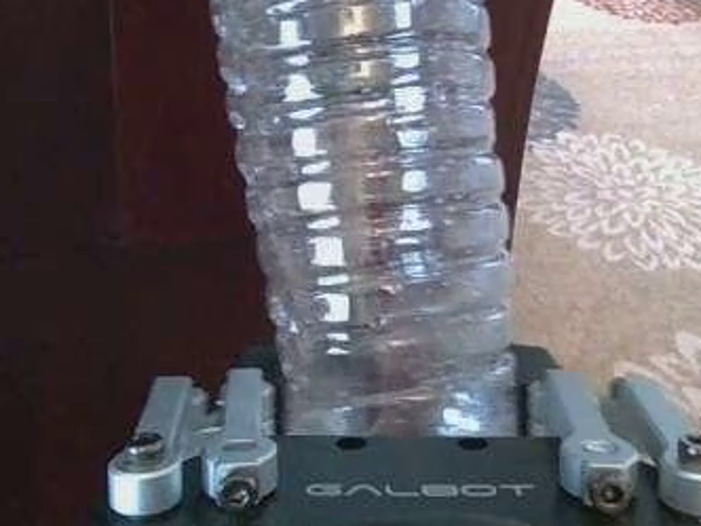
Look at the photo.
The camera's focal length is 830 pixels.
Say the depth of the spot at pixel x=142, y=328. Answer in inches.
27.5 inches
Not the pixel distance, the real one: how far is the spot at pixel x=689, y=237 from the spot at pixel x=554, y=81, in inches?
17.4 inches
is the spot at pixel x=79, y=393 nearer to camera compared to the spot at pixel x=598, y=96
yes
